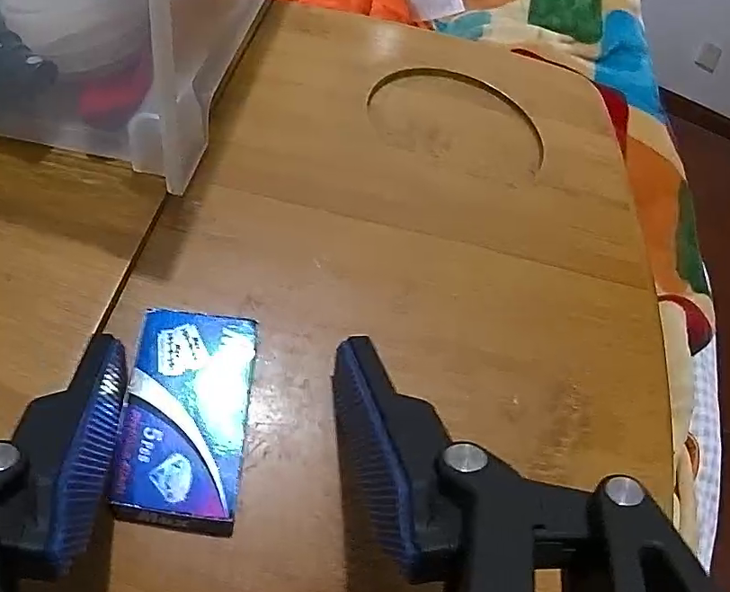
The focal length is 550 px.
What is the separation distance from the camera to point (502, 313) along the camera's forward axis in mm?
154

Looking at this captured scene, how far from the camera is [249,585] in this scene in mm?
102

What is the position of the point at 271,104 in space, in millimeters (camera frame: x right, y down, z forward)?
(-31, -67, 184)

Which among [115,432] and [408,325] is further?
[408,325]

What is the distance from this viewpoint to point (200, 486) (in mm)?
108

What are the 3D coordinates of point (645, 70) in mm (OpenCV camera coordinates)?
(348, -241, 559)

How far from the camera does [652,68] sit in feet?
1.866

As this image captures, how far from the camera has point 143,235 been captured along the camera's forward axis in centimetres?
14.1

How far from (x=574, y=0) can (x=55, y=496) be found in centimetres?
70.3

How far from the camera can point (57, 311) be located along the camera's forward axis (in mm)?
122

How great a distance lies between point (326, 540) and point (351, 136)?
0.420 feet

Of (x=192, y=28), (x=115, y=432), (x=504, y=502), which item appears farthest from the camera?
(x=192, y=28)

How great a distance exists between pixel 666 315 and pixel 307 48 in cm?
24.4

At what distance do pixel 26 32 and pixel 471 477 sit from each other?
0.139m

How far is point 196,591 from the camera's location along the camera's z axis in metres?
0.098

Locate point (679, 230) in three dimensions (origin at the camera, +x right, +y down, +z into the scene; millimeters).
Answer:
(290, -46, 445)

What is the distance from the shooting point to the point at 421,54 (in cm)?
22.2

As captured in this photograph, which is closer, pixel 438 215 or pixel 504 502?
pixel 504 502

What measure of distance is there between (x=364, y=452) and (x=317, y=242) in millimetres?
71

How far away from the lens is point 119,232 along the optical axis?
0.456 ft

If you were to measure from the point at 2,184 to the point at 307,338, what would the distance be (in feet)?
0.337

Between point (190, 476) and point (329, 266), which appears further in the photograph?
point (329, 266)

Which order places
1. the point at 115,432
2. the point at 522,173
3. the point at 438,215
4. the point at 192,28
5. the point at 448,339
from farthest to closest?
the point at 522,173 > the point at 438,215 > the point at 448,339 > the point at 192,28 > the point at 115,432
